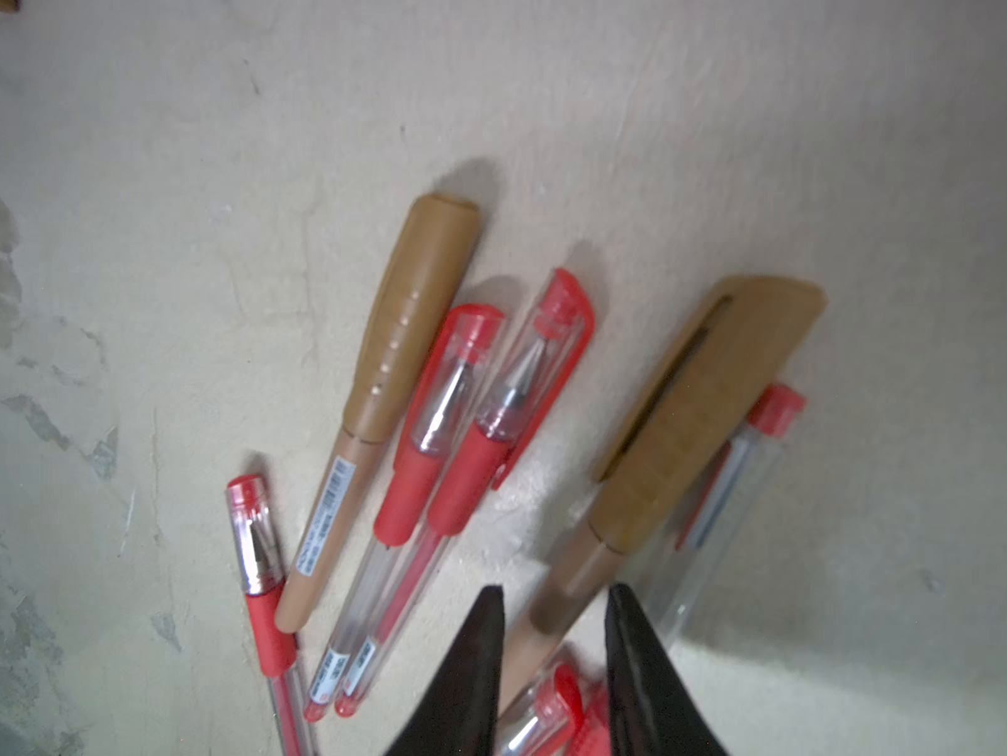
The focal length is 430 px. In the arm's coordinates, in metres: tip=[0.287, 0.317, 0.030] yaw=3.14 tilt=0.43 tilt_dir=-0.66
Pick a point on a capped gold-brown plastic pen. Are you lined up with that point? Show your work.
Capped gold-brown plastic pen: pixel (672, 450)
Going straight down, the gripper lands at: (554, 608)
Gap right in the picture: about 0.024 m
Gap up in the picture: about 0.040 m
Picture right, in the arm's axes = (cos(yaw), sin(yaw)) = (cos(3.14), sin(3.14)) = (-1.000, 0.002)
Picture up, in the arm's axes = (-sin(yaw), cos(yaw)) = (-0.002, -1.000)
Move = gap right * picture right + gap up * picture up = 0.024 * (-1.000, 0.002) + 0.040 * (-0.002, -1.000) = (-0.024, -0.040) m
Goal = tip + move = (0.287, 0.317) + (-0.024, -0.040) = (0.263, 0.277) m
Distance to move = sqrt((-0.024)^2 + (-0.040)^2) = 0.047 m
Lined up (within 0.02 m)? 0.047 >= 0.02, so no
